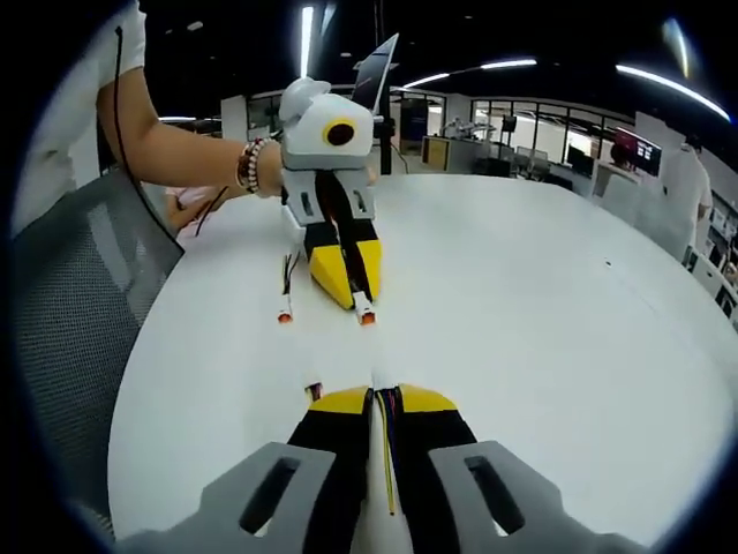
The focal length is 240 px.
Input: The point at [560, 174] — depth? Use centimetres. Number only.
Output: 314.4
Input: Say the depth of the point at [347, 244]. Use centimetres. Number only.
Output: 19.7
Input: Tell me how far into the scene the point at [396, 214] sits, measured from the camera. Use centimetres. Number only.
Output: 34.7
Input: Where along the depth axis is the point at [428, 204], counting from the camera? Use centimetres. Number only.
Output: 38.9
Input: What's the distance to the point at [250, 365] from the camera position? Use centimetres. Number only.
Output: 13.6
Input: In this image, which is closer: the point at [575, 274] or the point at [290, 312]?
Output: point at [290, 312]
